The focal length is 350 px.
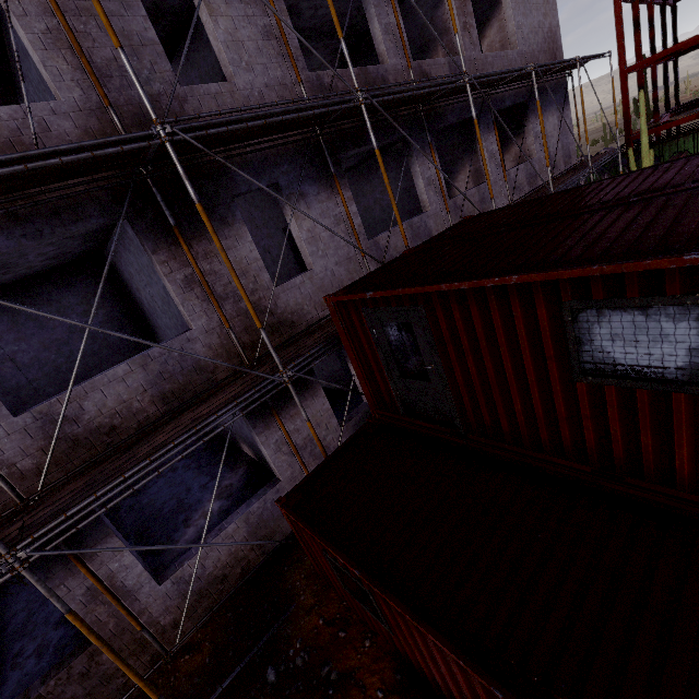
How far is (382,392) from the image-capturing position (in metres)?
6.55

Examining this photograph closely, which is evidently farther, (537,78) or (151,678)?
(537,78)

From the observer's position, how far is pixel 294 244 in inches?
438

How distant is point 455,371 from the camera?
491 cm

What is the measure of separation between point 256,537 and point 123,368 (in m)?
4.64

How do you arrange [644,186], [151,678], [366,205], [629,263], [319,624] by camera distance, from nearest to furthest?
[629,263] < [644,186] < [319,624] < [151,678] < [366,205]

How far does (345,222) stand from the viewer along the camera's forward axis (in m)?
8.95

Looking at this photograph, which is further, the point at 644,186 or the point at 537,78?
the point at 537,78

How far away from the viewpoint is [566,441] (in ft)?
13.8

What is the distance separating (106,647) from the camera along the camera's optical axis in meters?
4.66

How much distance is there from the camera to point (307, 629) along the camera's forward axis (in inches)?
232

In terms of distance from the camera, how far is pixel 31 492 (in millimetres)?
5438

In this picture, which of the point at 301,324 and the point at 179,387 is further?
the point at 301,324

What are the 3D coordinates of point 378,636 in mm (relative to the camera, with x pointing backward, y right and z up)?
(-5426, 449, -4451)

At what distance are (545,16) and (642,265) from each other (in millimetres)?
19252

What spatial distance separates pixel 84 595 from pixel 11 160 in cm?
665

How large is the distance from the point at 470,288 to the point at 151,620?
322 inches

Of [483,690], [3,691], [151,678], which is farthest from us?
[3,691]

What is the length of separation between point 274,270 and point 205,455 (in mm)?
7258

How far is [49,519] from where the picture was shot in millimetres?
4527

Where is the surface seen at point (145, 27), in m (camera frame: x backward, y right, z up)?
(-6.07, -3.54, 5.59)

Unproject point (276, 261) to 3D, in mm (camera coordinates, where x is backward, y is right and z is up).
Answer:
(-12055, -2505, 3033)

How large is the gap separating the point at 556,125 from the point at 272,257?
14.8 meters
